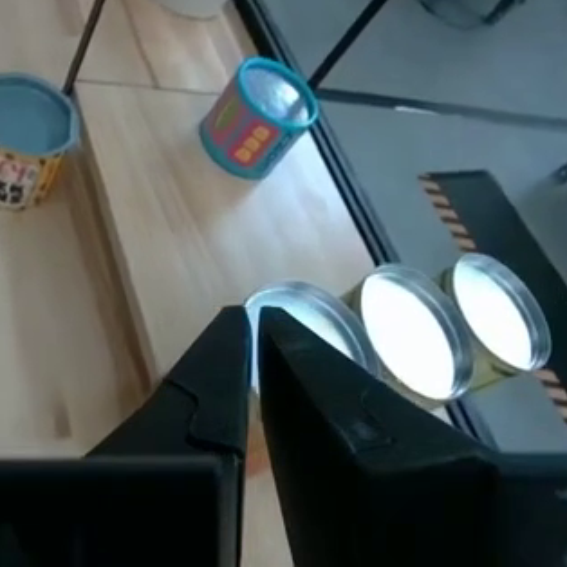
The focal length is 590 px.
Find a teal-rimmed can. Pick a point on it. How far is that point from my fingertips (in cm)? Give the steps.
Where the fingertips would meet: pixel (264, 337), depth ≈ 10.9 cm
Teal-rimmed can: pixel (262, 114), depth ≈ 37.7 cm
Ahead = object depth - fingertip depth = 37.7 - 10.9 = 26.8 cm
Right of the fingertips ≈ 2.5 cm
Down from the fingertips ≈ -9.7 cm
Straight-line distance = sqrt(ahead^2 + right^2 + down^2) = sqrt(26.8^2 + 2.5^2 + (-9.7)^2) = 28.6 cm
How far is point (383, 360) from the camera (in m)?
0.252
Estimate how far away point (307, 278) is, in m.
0.395
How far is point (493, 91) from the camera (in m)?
2.901
